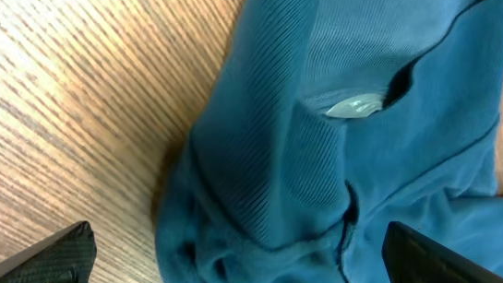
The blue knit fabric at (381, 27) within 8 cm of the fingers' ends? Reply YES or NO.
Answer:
NO
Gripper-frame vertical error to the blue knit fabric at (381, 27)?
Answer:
5.4 cm up
